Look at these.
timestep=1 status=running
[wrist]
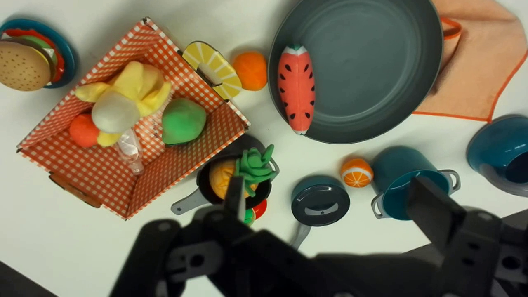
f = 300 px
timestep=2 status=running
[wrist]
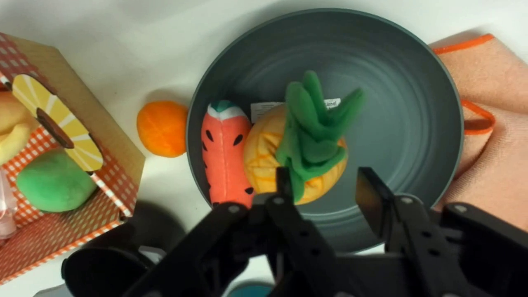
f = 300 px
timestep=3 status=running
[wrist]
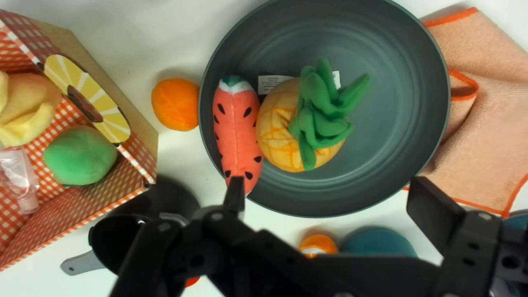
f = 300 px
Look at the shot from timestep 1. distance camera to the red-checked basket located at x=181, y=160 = 46.7 centimetres
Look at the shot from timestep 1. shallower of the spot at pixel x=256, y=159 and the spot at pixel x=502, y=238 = The spot at pixel x=502, y=238
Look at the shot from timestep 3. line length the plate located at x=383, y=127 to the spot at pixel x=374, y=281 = 28.3 centimetres
